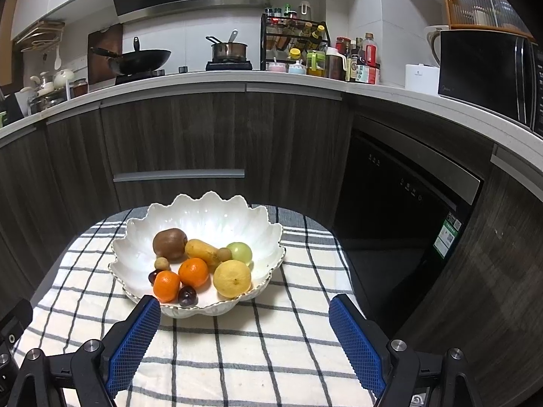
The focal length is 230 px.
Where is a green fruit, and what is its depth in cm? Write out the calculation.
Pixel: (241, 252)
Endpoints: (226, 246), (252, 256)
Span in the image = √((252 - 226)² + (256 - 246)²) = 28 px
Real span ≈ 4.3 cm
Depth = focal length × real span / span in the image = 230 × 4.3 / 28 = 35.3 cm
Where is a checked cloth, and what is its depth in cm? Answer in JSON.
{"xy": [254, 383], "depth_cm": 23.6}
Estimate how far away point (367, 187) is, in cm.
67.2
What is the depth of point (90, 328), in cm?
27.7
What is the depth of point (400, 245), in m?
0.503
